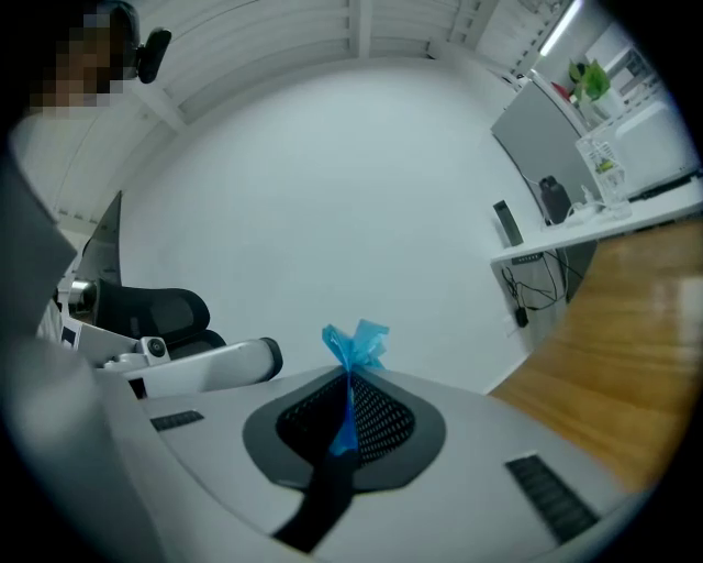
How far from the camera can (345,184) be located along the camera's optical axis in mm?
677

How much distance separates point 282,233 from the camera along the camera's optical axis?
0.666 meters

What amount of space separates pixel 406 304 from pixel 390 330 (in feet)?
0.412

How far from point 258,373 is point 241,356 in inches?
0.51

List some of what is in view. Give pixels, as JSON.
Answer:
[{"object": "bag", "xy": [354, 343]}]

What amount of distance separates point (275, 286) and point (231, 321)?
11.22 inches

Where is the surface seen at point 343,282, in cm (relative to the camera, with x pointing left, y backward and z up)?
(3.0, -65.2, -0.9)

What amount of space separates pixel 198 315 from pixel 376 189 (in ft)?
2.640

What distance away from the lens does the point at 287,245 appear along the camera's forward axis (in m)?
0.663

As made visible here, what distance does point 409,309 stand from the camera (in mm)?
644

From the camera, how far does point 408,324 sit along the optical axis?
0.640 metres

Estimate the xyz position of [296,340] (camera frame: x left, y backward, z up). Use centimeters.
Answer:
(22.7, -64.1, -25.1)

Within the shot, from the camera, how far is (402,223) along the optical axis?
665mm

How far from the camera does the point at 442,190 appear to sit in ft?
2.207

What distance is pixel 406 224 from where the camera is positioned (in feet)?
2.179
